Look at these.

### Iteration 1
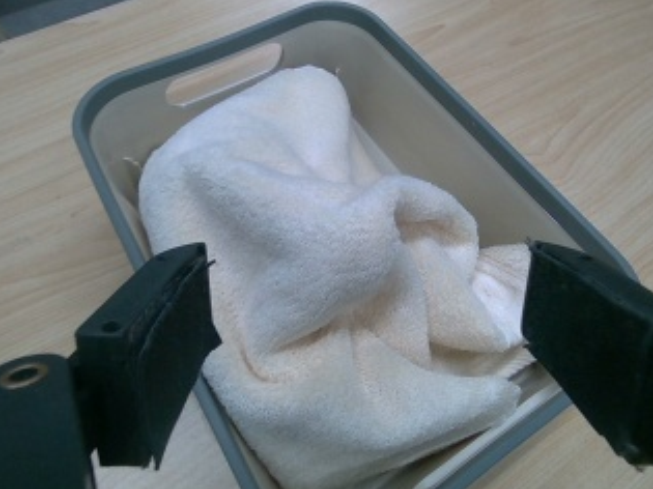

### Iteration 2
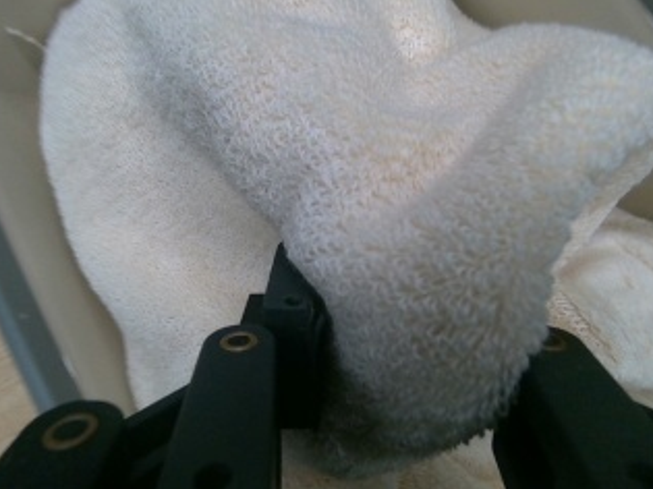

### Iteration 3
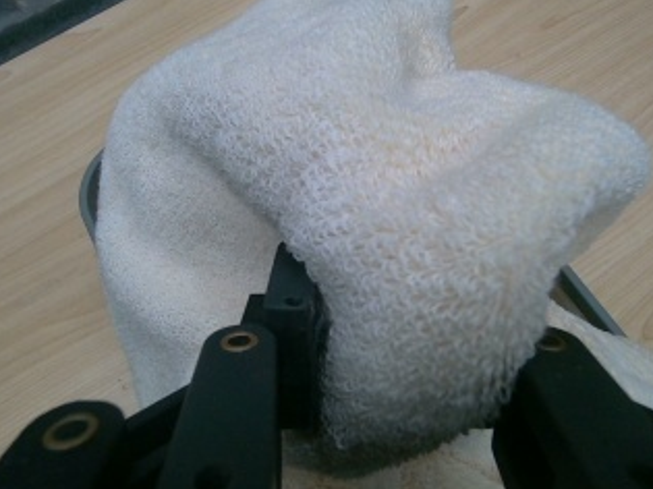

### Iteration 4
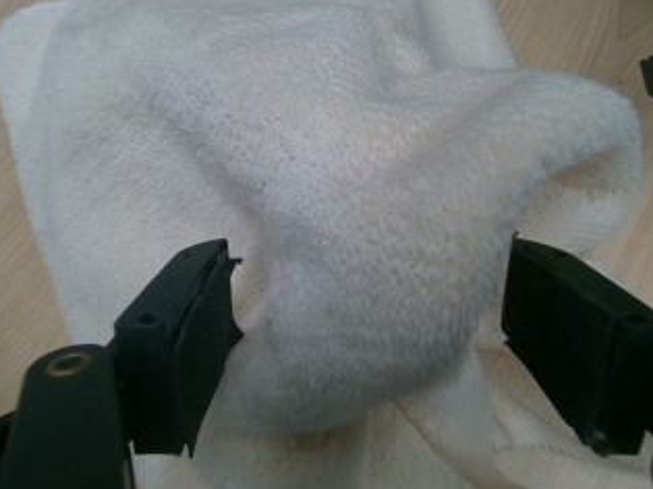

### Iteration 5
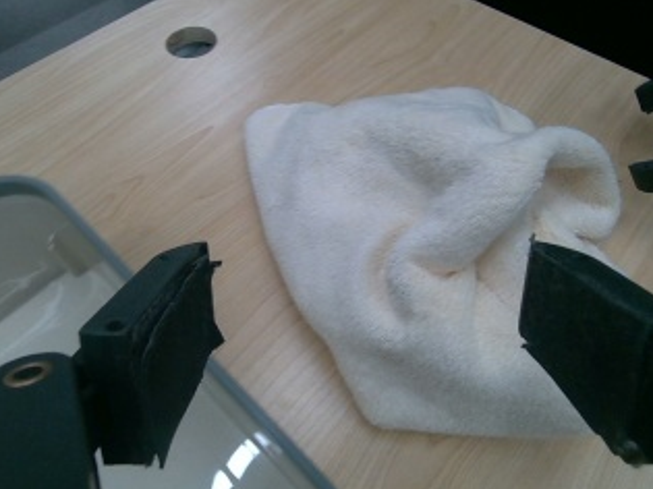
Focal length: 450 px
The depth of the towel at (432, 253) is 21 cm.
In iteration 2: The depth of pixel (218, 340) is 7 cm.
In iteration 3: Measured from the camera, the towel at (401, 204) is 8 cm away.
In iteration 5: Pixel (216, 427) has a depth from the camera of 25 cm.
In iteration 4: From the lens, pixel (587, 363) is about 7 cm away.
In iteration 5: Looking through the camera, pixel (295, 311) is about 29 cm away.
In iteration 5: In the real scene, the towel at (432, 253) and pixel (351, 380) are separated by 8 cm, point to point.
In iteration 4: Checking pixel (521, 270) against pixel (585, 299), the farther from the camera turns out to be pixel (521, 270).
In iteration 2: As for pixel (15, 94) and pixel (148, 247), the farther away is pixel (15, 94).
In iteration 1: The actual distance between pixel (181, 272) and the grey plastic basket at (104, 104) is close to 21 cm.
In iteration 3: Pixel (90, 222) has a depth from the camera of 24 cm.
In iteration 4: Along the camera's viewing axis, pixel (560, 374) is 8 cm out.
